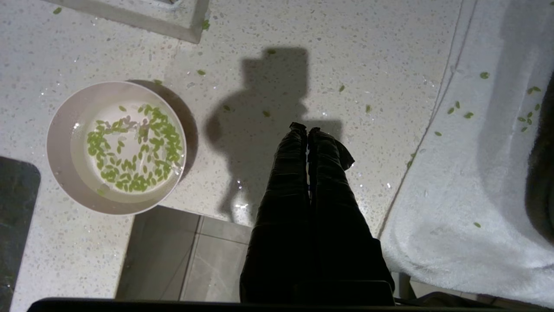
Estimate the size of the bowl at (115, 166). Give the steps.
Actual size: about 12.8 cm
Edge pixels: (115, 81), (115, 214)
Apparent size = 214 - 81 = 133 px
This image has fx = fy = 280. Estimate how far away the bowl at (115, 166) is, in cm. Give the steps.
Distance from the camera = focal length * actual size / apparent size = 280 * 12.8 / 133 = 26.9 cm
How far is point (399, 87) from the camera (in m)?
0.335
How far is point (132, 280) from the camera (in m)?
0.335
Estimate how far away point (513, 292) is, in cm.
34.0
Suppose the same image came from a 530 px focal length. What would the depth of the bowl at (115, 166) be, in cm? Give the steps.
Distance from the camera = focal length * actual size / apparent size = 530 * 12.8 / 133 = 51.0 cm
